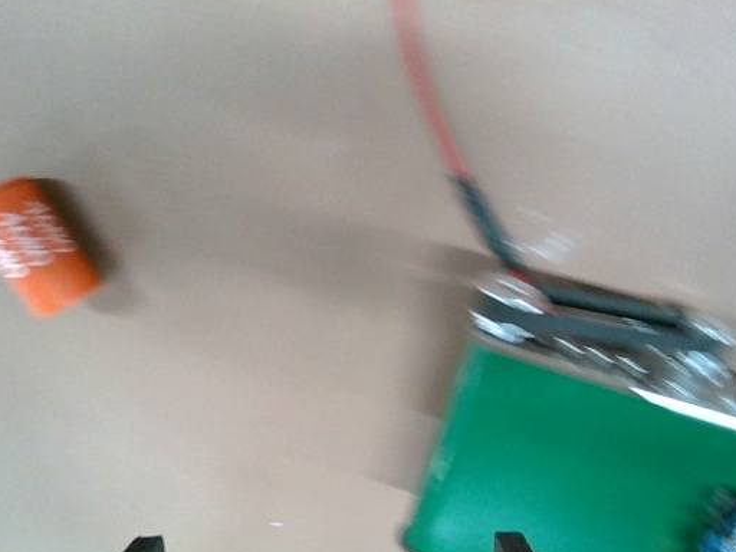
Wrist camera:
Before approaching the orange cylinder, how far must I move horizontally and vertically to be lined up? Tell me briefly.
20.2 cm to the left and 11.5 cm up.

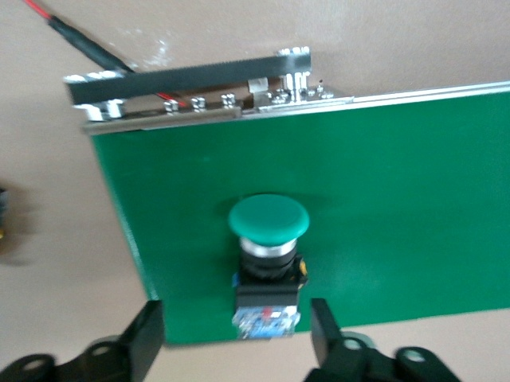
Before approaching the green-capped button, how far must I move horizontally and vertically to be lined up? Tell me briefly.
1.7 cm to the right and 5.0 cm up.

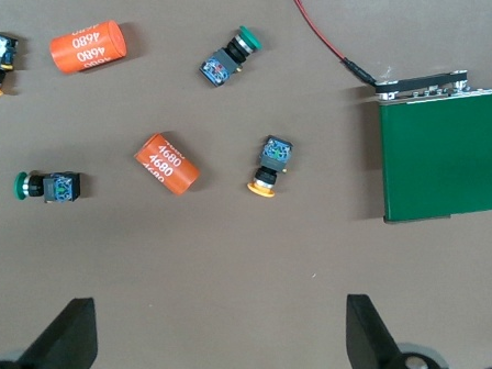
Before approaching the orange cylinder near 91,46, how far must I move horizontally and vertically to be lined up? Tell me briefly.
18.4 cm to the left and 15.1 cm up.

